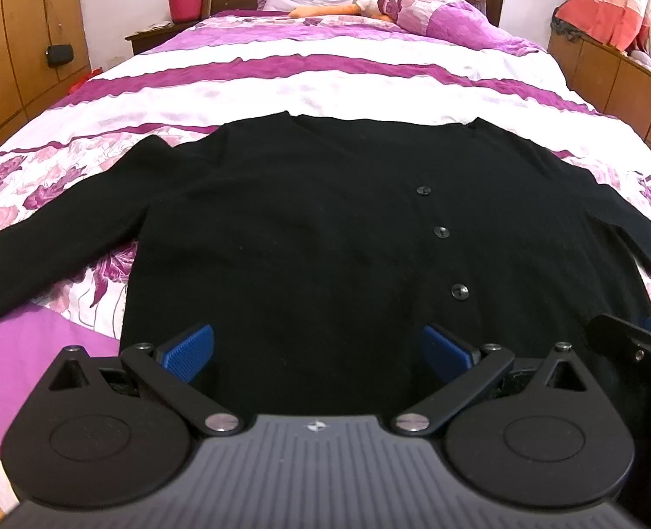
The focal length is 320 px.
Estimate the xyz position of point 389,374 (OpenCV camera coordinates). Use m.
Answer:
(0.034, 0.059, 0.165)

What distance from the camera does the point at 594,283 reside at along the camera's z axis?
0.21m

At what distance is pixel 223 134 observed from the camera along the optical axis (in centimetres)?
32.3

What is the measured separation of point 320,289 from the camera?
20.0cm

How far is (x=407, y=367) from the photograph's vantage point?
0.547 ft

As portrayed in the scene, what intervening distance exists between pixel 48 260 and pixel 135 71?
2.503 feet

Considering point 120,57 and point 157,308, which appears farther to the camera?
point 120,57

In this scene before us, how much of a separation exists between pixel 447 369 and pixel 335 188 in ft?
0.61

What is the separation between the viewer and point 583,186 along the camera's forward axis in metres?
0.30

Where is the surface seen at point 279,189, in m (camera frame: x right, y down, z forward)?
(-0.037, -0.060, 0.253)

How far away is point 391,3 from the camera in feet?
3.13

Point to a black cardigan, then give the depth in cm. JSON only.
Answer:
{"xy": [319, 239], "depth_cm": 22.4}

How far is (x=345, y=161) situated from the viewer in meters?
0.29

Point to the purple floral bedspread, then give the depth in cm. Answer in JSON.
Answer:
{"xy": [319, 88], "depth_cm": 41.8}

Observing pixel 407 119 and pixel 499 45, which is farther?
pixel 499 45

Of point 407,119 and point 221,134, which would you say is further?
point 407,119

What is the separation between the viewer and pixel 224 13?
130.3 centimetres

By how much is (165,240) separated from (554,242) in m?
0.31

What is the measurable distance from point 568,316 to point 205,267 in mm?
261
